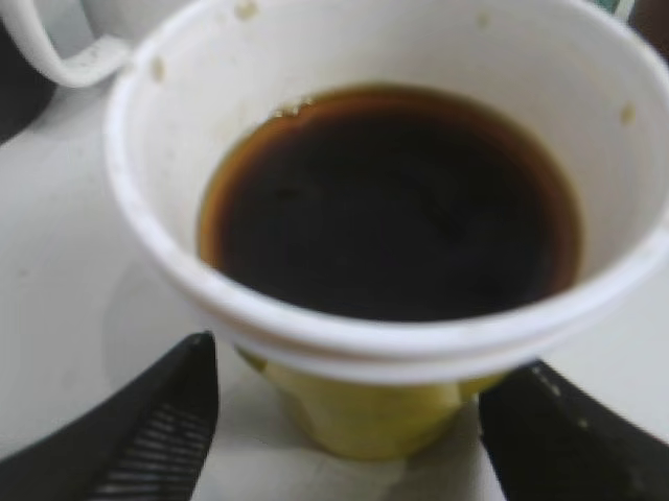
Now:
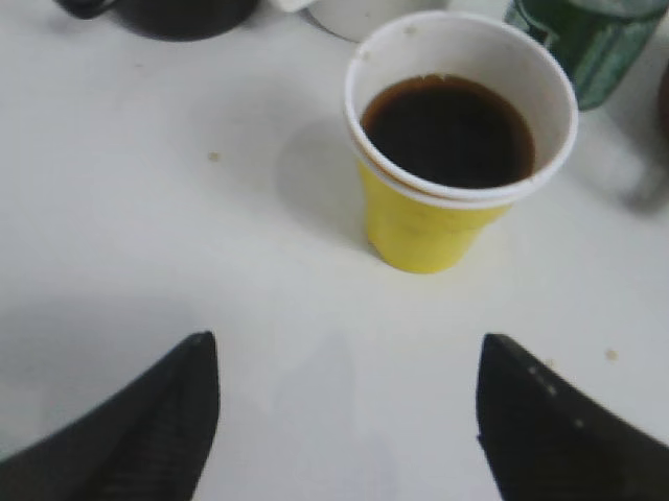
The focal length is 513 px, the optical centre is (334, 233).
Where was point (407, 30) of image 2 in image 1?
[239, 12]
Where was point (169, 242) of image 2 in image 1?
out of view
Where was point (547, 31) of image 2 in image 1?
out of view
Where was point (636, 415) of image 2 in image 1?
out of view
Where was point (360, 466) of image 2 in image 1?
out of view
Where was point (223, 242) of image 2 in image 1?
out of view
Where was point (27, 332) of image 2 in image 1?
out of view
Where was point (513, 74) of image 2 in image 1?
[471, 43]
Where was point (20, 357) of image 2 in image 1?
out of view
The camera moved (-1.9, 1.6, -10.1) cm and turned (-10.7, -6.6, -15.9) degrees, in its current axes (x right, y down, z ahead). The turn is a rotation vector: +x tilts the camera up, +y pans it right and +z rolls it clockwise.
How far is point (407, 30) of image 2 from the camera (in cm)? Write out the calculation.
Same point in image 1: (239, 12)
Lens distortion: small
With the camera's turn undone = (239, 12) rotated by (10.7, 6.6, 15.9) degrees = (376, -121)
Parallax in y = -121 - 30 = -151 px
Pixels from centre = -121 - 233 = -354 px
Depth = (focal length * move down - pixels from centre * move ahead) / parallax = (513 * 1.6 - (-354) * (-10.1)) / (-151) = (820.8 - 3575.4) / (-151) = -2754.6 / (-151) = 18.2 cm
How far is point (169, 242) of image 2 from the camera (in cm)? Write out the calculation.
Same point in image 1: out of view, so can't triangulate
Estimated depth: about 22.5 cm
